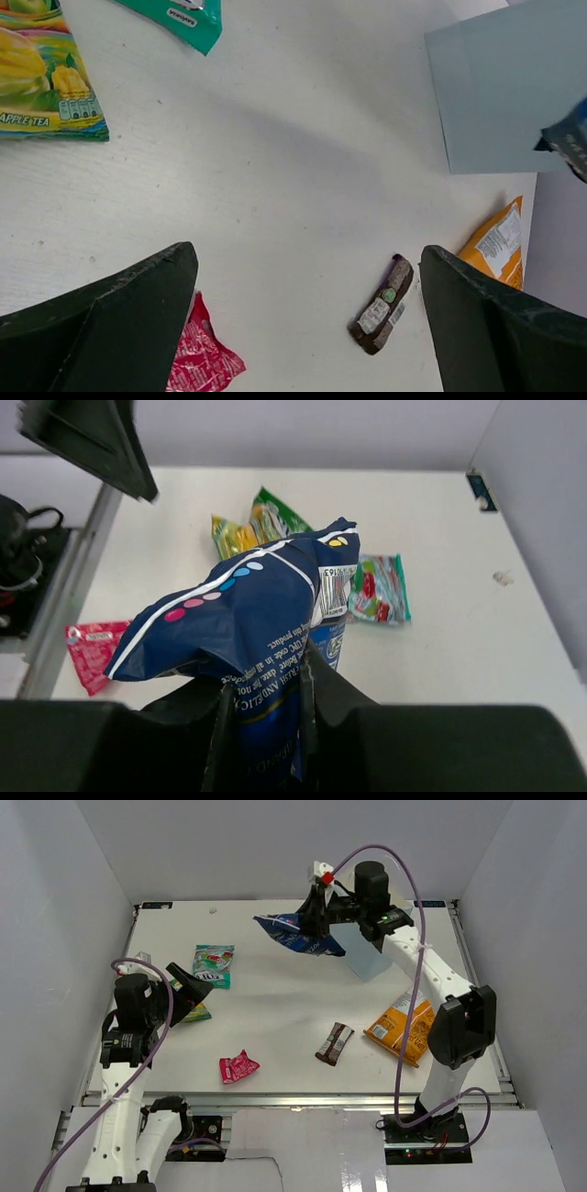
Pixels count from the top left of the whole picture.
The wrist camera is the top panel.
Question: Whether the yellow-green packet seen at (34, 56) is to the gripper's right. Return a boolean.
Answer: false

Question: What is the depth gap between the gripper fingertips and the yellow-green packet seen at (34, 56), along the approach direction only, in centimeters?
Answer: 13.8 centimeters

